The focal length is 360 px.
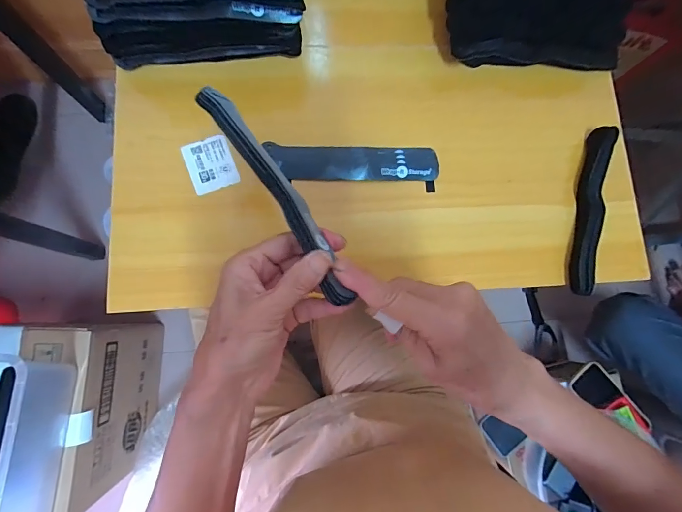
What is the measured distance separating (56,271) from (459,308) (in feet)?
3.06

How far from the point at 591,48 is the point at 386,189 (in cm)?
29.1

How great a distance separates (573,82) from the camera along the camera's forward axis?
464mm

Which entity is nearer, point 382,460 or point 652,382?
point 382,460

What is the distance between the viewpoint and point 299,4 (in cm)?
36.5

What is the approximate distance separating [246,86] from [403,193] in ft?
0.72

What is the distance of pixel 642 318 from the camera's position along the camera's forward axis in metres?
0.64

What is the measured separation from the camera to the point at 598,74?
1.498ft

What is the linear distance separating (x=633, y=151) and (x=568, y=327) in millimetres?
498

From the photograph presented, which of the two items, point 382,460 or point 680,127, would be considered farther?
point 680,127

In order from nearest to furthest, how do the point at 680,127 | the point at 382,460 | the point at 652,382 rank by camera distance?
the point at 382,460 → the point at 652,382 → the point at 680,127

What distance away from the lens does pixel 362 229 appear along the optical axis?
1.272 feet

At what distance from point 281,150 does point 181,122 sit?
0.12 metres

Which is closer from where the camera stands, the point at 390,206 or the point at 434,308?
the point at 434,308

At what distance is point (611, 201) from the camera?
452mm

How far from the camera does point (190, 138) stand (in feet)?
1.34

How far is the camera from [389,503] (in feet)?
0.81

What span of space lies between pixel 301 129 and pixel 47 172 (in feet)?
2.75

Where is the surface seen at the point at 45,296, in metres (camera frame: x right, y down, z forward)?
(-0.664, 0.091, 0.812)

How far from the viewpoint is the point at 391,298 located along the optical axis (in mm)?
218

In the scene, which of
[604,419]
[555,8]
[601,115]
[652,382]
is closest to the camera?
[604,419]

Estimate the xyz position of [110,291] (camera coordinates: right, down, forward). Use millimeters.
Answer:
(-232, 36, 365)

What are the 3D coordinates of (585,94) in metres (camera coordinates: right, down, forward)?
(0.311, -0.206, 0.459)
